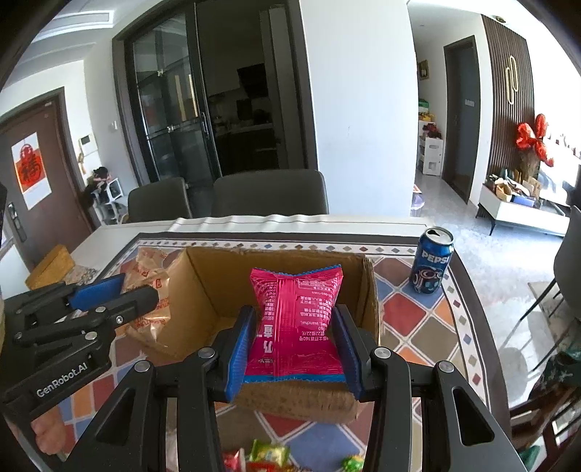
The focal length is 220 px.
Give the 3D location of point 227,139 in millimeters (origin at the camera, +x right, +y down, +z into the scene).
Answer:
(-1022, -1703, 3032)

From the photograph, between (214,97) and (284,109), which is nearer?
(284,109)

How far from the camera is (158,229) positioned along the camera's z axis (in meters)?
0.662

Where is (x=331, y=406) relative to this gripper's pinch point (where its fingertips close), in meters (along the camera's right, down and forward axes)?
(0.027, 0.079, 0.005)

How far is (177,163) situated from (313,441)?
73.92 inches

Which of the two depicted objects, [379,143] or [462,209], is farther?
[462,209]

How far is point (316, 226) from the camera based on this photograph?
1.834 ft

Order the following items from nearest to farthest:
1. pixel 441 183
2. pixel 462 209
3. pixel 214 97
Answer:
pixel 462 209, pixel 441 183, pixel 214 97

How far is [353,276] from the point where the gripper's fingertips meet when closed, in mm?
126

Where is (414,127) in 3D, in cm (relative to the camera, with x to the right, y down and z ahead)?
(66.3, -67.5, 96.8)

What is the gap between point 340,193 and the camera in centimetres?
130.7

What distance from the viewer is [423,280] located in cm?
32.2

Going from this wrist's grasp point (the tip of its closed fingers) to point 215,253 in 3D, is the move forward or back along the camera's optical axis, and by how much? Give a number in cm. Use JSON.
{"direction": "forward", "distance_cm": 13.2}

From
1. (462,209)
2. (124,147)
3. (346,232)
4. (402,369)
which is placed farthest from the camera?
(462,209)

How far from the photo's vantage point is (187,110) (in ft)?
4.051

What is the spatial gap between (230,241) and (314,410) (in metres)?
0.459

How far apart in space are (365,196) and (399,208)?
9.46 inches

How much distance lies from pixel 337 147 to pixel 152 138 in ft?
4.794

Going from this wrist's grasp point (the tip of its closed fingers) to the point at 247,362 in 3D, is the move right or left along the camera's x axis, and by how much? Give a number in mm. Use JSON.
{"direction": "left", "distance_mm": 22}

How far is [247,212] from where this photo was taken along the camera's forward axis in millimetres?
660

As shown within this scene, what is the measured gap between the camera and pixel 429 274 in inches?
12.24

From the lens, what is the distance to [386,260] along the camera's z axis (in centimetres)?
42.5

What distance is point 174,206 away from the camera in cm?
79.3

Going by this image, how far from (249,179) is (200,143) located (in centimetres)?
107.5

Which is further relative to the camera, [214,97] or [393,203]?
[214,97]

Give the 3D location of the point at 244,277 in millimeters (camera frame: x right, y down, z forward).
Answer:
(-61, 34, 274)

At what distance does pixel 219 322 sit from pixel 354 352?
0.309m
